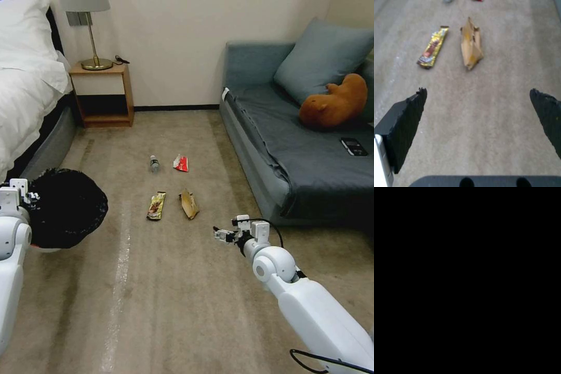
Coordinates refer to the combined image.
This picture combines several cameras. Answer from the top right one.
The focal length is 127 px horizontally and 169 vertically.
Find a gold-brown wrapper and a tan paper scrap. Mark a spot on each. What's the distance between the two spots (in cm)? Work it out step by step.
Gold-brown wrapper: pixel (433, 47), depth ~ 59.1 cm
Tan paper scrap: pixel (471, 44), depth ~ 48.2 cm
Difference across the image ~ 17.5 cm
Depth difference = 59.1 - 48.2 = 10.9 cm
Total distance = sqrt(difference across the image**2 + depth difference**2) = sqrt(17.5**2 + 10.9**2) = 20.6 cm
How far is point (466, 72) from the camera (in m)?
0.508
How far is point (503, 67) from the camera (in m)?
0.492
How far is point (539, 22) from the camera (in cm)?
58.8
